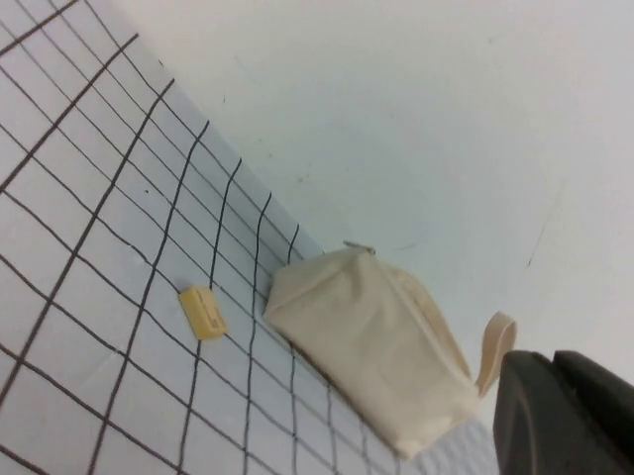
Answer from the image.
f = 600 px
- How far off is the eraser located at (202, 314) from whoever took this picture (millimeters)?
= 395
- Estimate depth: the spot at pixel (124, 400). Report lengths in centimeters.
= 30.7
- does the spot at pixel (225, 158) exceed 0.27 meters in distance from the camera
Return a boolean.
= True
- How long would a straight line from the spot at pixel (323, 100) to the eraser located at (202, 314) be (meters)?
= 0.287
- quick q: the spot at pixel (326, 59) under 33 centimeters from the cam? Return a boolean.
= False
